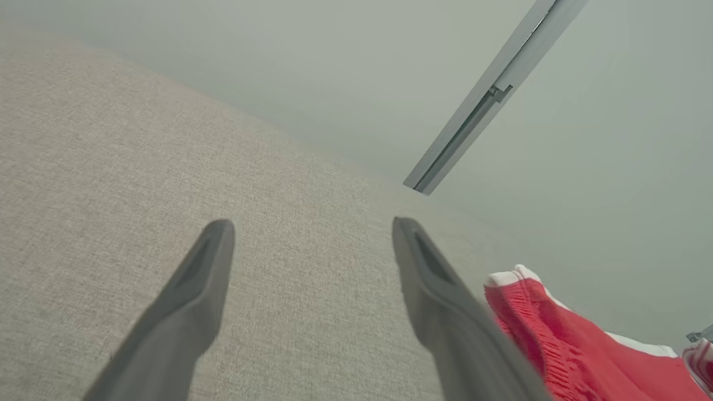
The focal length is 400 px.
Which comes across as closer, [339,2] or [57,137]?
[57,137]

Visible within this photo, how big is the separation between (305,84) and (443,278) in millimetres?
647

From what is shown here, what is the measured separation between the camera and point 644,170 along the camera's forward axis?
2.831 ft

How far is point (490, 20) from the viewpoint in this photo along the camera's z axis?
2.208 feet

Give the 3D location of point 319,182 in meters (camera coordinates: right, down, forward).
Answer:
(-0.034, -0.017, 0.366)

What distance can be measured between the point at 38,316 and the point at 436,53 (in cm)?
66.9

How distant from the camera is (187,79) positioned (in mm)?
652

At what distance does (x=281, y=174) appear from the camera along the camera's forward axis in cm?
33.9

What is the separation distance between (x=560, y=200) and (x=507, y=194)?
121mm

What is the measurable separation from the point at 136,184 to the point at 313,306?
0.435 ft

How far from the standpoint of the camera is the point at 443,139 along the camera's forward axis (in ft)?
2.573

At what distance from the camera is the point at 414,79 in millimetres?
709

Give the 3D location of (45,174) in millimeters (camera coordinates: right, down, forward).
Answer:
(-174, -14, 208)

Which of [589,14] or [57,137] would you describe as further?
[589,14]

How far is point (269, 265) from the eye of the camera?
24.1 cm

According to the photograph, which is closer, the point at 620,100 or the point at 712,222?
the point at 620,100

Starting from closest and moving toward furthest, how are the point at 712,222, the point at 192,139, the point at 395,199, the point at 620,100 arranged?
the point at 192,139 < the point at 395,199 < the point at 620,100 < the point at 712,222

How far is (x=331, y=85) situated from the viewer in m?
0.694

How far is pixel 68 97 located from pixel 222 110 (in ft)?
0.493

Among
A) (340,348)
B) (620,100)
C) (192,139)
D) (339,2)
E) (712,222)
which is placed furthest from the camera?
(712,222)

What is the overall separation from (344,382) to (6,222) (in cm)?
18.4

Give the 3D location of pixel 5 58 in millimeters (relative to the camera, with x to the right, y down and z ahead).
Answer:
(-271, -111, 279)

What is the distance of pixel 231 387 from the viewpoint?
0.173 meters
